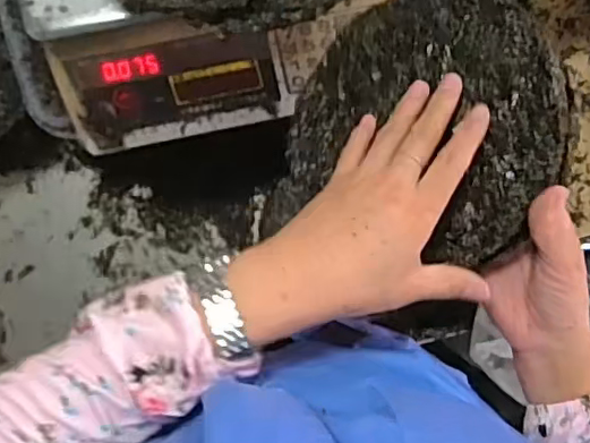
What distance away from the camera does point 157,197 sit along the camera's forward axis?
86.7 centimetres

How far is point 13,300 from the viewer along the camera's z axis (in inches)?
34.58

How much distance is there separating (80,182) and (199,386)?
57.1 cm

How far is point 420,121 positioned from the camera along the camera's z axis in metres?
0.410

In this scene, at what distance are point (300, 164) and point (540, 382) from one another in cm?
23.0

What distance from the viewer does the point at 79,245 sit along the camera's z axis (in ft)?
2.865

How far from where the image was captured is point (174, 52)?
0.627m

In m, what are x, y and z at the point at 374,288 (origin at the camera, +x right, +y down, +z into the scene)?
(0.046, 0.037, 0.376)

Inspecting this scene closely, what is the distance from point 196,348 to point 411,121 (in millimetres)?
190

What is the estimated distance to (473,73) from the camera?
1.397 feet

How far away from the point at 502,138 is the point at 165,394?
0.249 meters

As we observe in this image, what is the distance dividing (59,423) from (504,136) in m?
0.299

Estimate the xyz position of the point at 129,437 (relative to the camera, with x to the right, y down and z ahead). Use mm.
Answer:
(-84, 112, 368)

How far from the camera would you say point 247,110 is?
2.206 ft

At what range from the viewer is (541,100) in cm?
39.4

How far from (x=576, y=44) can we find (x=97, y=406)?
0.601m

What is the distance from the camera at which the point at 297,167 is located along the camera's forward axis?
491mm

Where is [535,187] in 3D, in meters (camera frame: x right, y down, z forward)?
(0.150, -0.021, 0.397)
